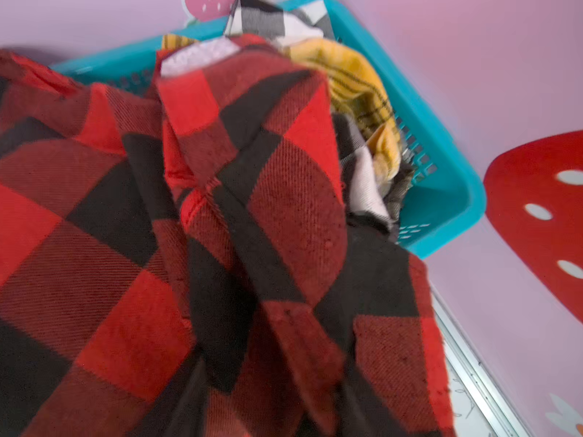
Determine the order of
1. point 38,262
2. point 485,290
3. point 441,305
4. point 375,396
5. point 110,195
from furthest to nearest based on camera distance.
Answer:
point 441,305 → point 485,290 → point 110,195 → point 38,262 → point 375,396

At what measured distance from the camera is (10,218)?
0.094 meters

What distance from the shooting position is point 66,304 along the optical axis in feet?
0.288

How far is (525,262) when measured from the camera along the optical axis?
0.233 metres

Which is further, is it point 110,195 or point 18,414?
point 110,195

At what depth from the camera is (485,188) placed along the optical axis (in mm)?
223

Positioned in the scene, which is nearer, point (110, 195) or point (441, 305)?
point (110, 195)

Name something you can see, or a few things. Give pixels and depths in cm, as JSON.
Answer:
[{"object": "mustard-yellow plaid shirt", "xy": [357, 83], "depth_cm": 20.3}, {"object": "black-white plaid shirt", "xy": [269, 18], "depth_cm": 21.8}, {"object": "teal basket", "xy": [450, 196], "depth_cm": 21.4}]

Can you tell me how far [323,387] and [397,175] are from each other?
0.540ft

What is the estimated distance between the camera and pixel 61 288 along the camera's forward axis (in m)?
0.089

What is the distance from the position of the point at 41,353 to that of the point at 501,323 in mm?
360

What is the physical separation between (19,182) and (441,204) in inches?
10.80

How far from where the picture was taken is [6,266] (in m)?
0.087

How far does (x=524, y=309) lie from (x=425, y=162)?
0.529ft

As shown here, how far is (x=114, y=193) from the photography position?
0.110 metres

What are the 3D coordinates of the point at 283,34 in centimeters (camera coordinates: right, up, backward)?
(-0.8, 15.3, -21.5)

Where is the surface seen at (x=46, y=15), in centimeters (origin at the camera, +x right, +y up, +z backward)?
(-19.0, 14.8, -16.8)

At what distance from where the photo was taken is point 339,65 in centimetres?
20.4
